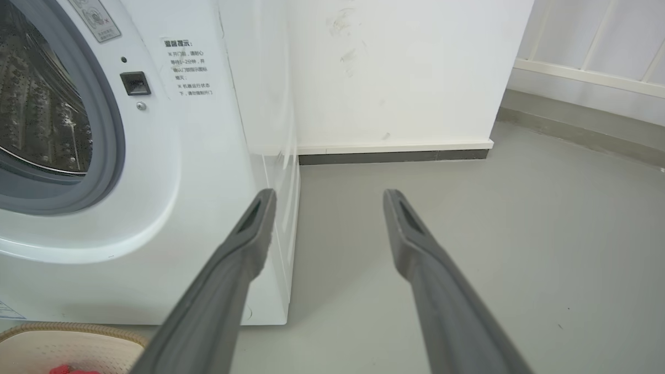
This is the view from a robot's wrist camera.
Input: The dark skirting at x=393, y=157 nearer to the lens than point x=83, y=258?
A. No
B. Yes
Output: A. No
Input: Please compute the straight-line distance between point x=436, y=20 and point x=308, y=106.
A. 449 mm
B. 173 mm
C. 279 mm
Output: A. 449 mm
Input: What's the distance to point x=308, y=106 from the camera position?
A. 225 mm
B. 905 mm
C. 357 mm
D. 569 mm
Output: B. 905 mm
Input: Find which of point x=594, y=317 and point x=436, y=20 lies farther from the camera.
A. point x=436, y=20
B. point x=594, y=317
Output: A. point x=436, y=20
